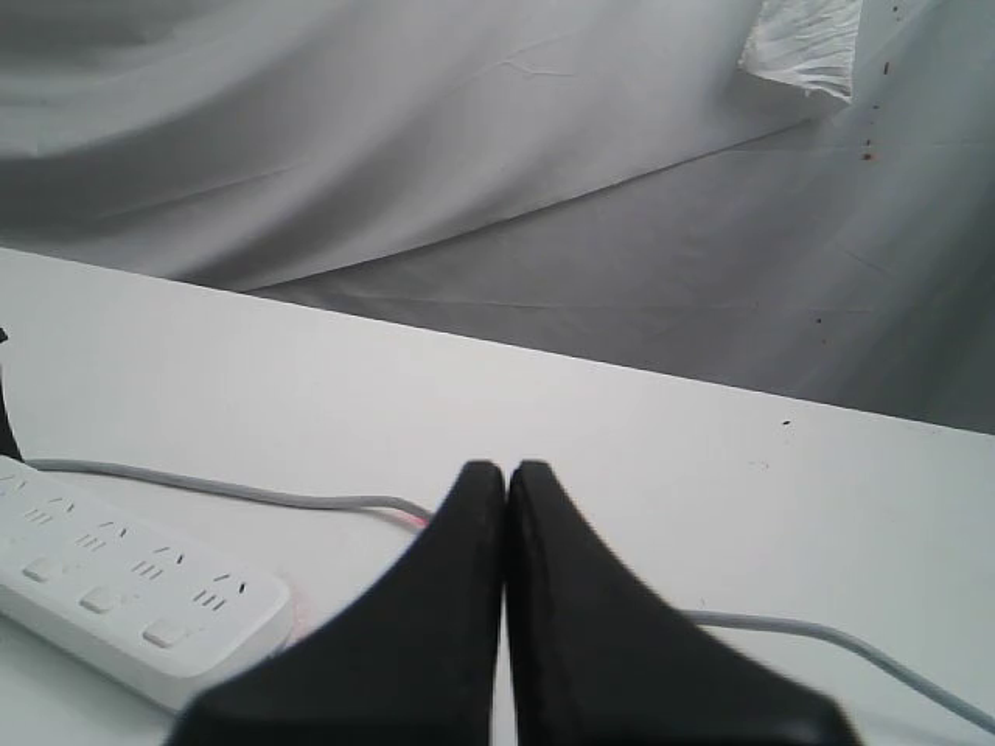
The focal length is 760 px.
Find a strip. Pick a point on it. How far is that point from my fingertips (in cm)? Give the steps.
Where the fingertips would meet: at (506, 554), depth ≈ 12.0 cm
Strip: at (125, 591), depth ≈ 37.3 cm
Forward = object depth − fingertip depth = 37.3 − 12.0 = 25.3 cm
Right of the fingertips ≈ -18.0 cm
Down from the fingertips ≈ 8.8 cm
Straight-line distance = √(forward² + right² + down²) = √(25.3² + (-18.0)² + 8.8²) = 32.3 cm
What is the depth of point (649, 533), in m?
0.489
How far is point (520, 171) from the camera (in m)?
1.178
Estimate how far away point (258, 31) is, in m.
1.169
